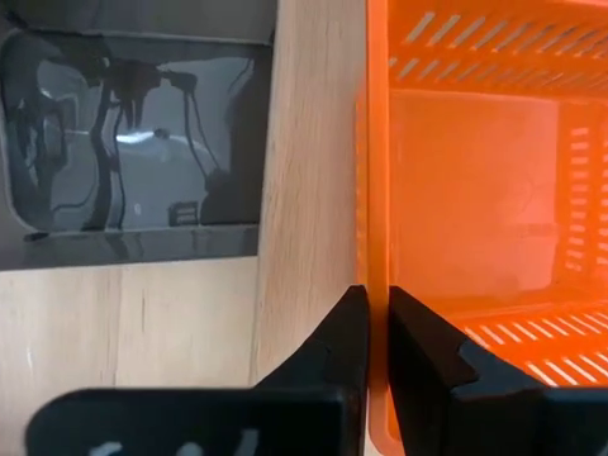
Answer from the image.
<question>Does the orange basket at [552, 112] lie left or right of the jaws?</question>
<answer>Going by the photo, right.</answer>
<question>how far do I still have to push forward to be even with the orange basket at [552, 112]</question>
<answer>124 mm or so.</answer>
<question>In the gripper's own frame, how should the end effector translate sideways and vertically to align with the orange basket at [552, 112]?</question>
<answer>You'd move 100 mm to the right and 39 mm up.</answer>
